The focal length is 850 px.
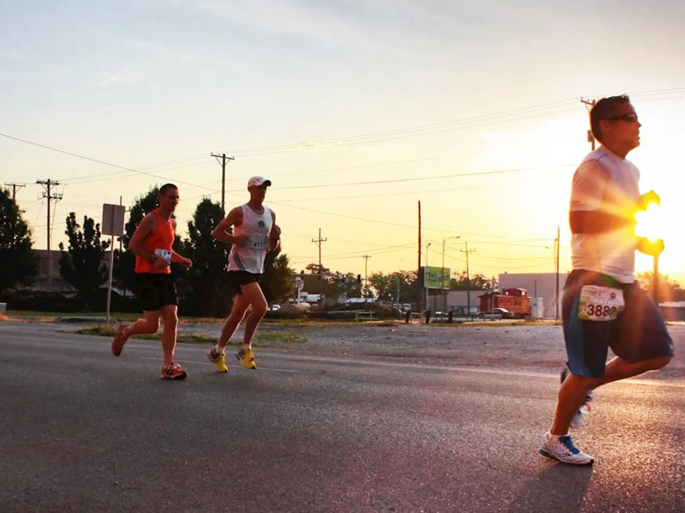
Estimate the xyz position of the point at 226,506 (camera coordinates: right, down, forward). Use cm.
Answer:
(-48, 103, 349)

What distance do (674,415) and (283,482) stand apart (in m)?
3.31

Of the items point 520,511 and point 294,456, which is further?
point 294,456

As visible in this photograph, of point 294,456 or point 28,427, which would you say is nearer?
point 294,456

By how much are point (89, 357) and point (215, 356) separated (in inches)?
92.2

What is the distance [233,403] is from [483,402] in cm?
187

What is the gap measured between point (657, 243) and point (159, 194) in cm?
518

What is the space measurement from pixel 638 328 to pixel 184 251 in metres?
53.8

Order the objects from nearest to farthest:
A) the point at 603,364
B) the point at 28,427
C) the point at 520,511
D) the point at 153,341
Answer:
1. the point at 520,511
2. the point at 603,364
3. the point at 28,427
4. the point at 153,341

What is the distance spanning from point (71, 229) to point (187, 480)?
5723 cm

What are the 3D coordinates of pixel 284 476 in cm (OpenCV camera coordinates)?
(-27, 103, 399)

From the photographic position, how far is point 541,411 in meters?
6.02

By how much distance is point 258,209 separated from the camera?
8338 mm

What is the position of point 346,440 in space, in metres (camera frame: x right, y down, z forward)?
(0.02, 1.05, 4.87)

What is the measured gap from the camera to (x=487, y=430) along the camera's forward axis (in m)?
5.21

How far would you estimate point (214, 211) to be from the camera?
58995 millimetres

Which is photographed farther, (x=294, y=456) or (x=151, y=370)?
(x=151, y=370)

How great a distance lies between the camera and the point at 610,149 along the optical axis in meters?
4.36

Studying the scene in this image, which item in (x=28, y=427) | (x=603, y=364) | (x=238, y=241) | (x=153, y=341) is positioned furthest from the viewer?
(x=153, y=341)

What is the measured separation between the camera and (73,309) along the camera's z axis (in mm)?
56135

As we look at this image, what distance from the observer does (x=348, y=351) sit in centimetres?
1554

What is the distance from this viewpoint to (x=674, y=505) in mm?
3479

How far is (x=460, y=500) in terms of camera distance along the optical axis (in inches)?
140
